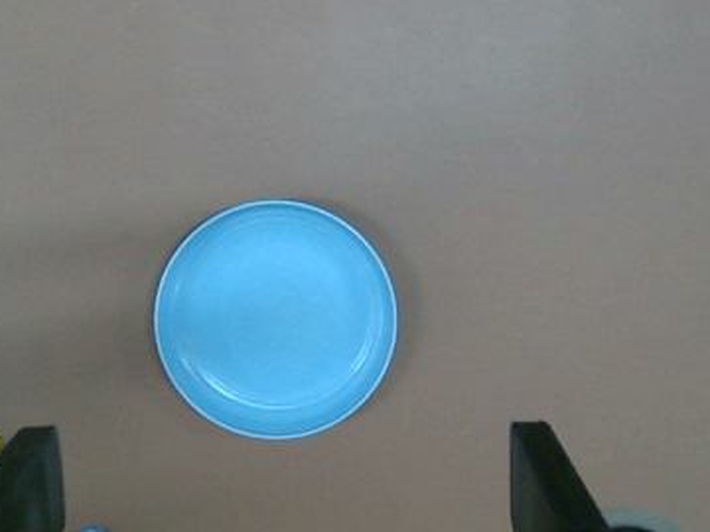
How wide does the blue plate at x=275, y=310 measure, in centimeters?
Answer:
19.7 centimeters
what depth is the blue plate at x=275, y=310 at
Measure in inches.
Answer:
25.2 inches
